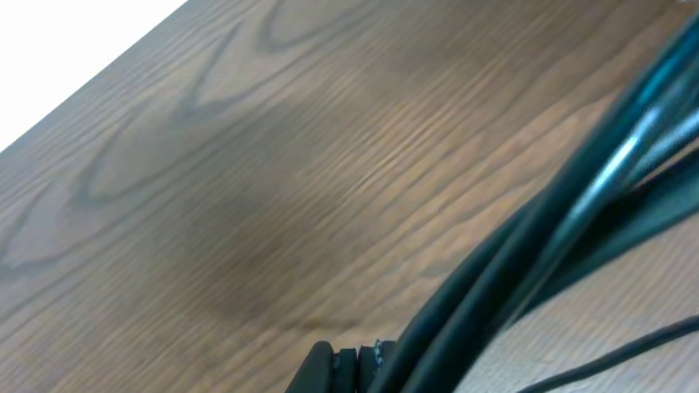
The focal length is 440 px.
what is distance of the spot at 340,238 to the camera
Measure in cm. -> 31
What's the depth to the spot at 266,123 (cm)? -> 36
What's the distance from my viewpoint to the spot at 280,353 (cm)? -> 29
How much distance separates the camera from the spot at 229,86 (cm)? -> 38
